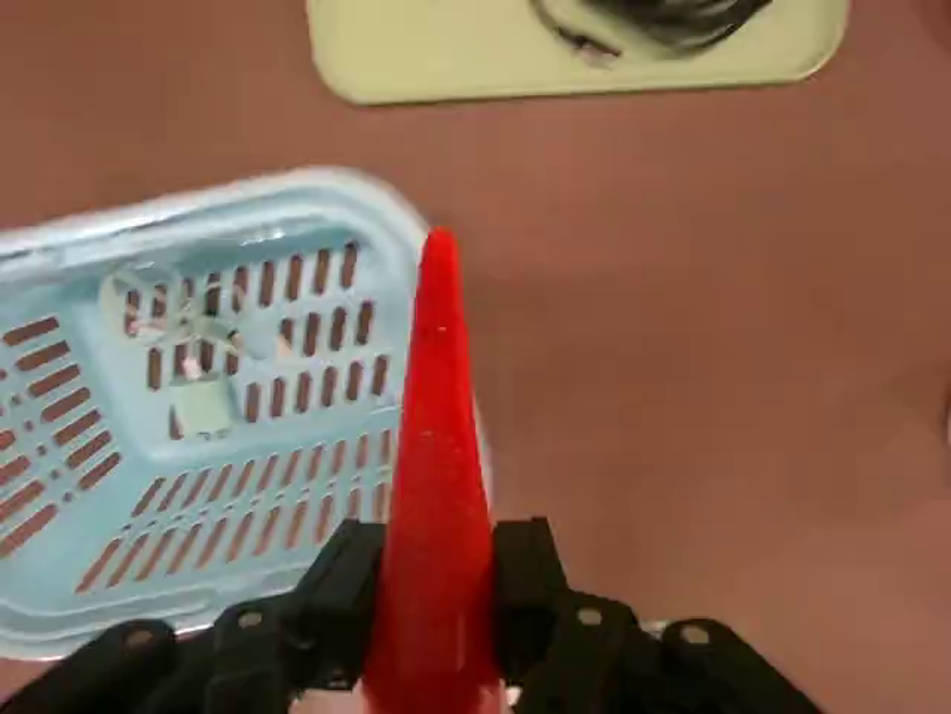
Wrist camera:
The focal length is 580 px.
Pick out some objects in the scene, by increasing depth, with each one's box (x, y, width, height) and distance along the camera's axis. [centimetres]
yellow tray: [308, 0, 540, 104]; 40.1 cm
light blue plastic basket: [0, 170, 425, 489]; 42.2 cm

